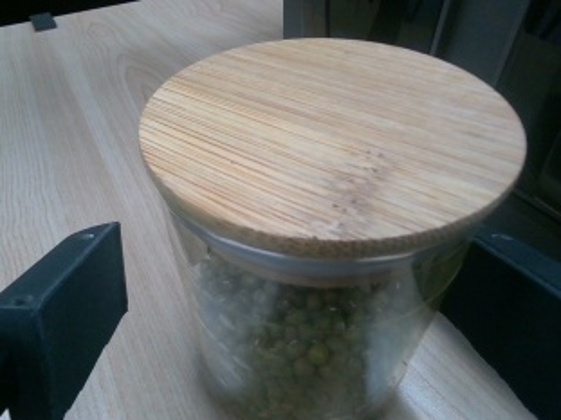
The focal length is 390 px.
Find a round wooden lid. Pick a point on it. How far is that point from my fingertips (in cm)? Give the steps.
Where the fingertips would meet: pixel (281, 239), depth ~ 11.2 cm
Round wooden lid: pixel (334, 148), depth ~ 9.2 cm
Ahead = object depth - fingertip depth = 9.2 - 11.2 = -2.0 cm
Right of the fingertips ~ 1.1 cm
Down from the fingertips ~ -2.2 cm
Distance = sqrt(ahead**2 + right**2 + down**2) = sqrt((-2.0)**2 + 1.1**2 + (-2.2)**2) = 3.2 cm
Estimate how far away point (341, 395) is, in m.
0.117
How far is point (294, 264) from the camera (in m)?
0.078
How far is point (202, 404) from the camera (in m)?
0.153
